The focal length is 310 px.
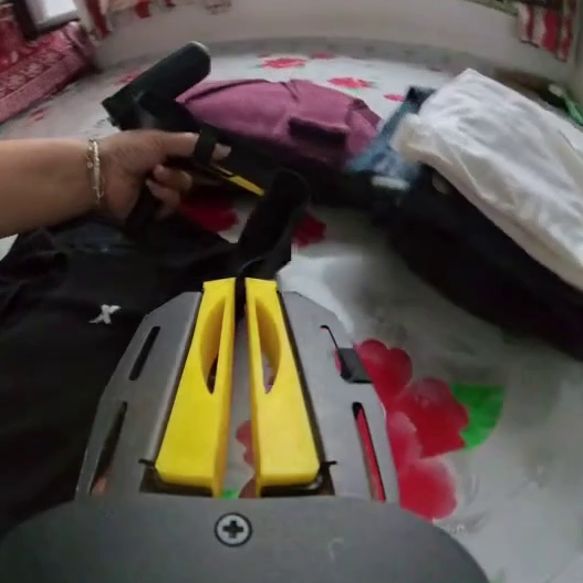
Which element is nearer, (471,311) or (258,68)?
(471,311)

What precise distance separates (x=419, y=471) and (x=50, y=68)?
2.759 meters

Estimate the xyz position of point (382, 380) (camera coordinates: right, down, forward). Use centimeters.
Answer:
(11.0, 10.3, 36.1)

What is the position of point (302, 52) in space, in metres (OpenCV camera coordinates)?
(0.136, -1.351, 1.497)

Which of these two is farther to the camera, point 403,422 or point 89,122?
point 89,122

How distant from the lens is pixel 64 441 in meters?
0.278

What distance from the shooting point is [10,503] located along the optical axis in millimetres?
214

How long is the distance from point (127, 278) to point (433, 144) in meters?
0.452

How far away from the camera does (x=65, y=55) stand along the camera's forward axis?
148.2 cm

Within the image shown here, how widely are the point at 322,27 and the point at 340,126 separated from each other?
1706 mm

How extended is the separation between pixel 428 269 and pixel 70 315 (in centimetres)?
52.5

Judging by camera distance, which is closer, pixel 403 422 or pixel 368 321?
pixel 403 422

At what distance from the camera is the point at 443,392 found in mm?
350

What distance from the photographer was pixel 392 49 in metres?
1.537

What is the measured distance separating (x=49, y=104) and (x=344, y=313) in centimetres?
229.8

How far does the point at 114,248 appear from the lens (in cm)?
48.0

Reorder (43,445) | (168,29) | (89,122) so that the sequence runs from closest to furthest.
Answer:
1. (43,445)
2. (89,122)
3. (168,29)

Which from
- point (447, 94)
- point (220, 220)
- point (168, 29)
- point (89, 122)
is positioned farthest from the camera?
point (168, 29)

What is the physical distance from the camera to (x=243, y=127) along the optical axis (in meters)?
0.477

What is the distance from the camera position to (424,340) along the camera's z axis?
0.396m

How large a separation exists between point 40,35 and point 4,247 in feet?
7.047

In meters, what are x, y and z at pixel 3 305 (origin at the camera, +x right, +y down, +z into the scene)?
(-0.473, 0.026, 0.370)

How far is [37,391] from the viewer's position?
310 millimetres
